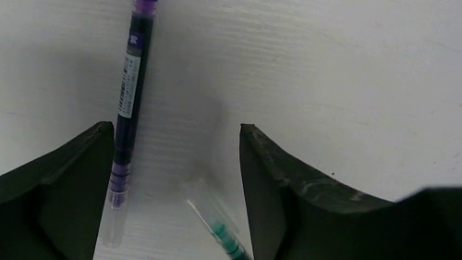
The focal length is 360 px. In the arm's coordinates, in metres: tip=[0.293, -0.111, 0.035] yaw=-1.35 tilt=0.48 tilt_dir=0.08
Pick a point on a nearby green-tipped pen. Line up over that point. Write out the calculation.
Nearby green-tipped pen: pixel (227, 241)
Spot straight below the gripper: (173, 106)
Error right in the image ≈ 0.028 m
Error up in the image ≈ -0.082 m
Image right, in the arm's axes = (cos(yaw), sin(yaw)) = (cos(-1.35), sin(-1.35)) = (0.219, -0.976)
Image up, in the arm's axes = (-sin(yaw), cos(yaw)) = (0.976, 0.219)
Move = error right × image right + error up × image up = 0.028 × (0.219, -0.976) + (-0.082) × (0.976, 0.219) = (-0.074, -0.045) m
Goal = tip + move = (0.293, -0.111) + (-0.074, -0.045) = (0.219, -0.156) m
Distance to move = √((-0.074)² + (-0.045)²) = 0.087 m
Lined up before moving (within 0.02 m)? 0.087 ≥ 0.02, so no
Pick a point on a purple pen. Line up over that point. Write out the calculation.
Purple pen: pixel (133, 87)
Spot straight below the gripper: (173, 106)
Error right in the image ≈ -0.017 m
Error up in the image ≈ 0.014 m
Image right, in the arm's axes = (cos(yaw), sin(yaw)) = (cos(-1.35), sin(-1.35)) = (0.219, -0.976)
Image up, in the arm's axes = (-sin(yaw), cos(yaw)) = (0.976, 0.219)
Move = error right × image right + error up × image up = -0.017 × (0.219, -0.976) + 0.014 × (0.976, 0.219) = (0.010, 0.020) m
Goal = tip + move = (0.293, -0.111) + (0.010, 0.020) = (0.303, -0.091) m
Distance to move = √(0.010² + 0.020²) = 0.022 m
Lined up before moving (within 0.02 m)? 0.022 ≥ 0.02, so no
